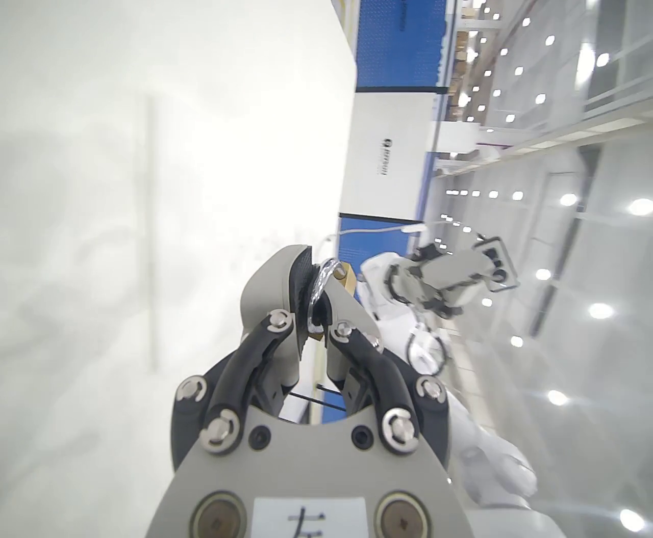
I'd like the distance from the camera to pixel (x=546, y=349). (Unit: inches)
260.9 inches

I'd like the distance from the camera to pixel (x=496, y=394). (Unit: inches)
315.0 inches

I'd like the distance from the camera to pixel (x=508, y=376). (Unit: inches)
304.6 inches

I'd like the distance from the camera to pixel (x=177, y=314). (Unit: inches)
7.8 inches

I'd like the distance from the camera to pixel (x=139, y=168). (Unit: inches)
5.6 inches

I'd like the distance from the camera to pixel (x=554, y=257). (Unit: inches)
268.4 inches

